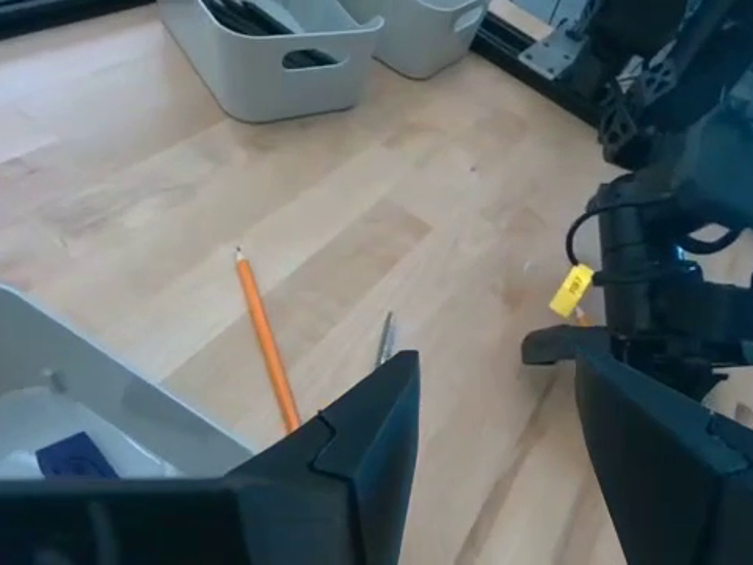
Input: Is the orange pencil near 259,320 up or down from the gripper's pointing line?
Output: down
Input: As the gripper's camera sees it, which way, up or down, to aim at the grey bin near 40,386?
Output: down
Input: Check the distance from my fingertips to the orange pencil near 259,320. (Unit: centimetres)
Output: 24.3
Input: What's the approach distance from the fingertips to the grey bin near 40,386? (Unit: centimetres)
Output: 12.6
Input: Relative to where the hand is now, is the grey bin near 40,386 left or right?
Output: left
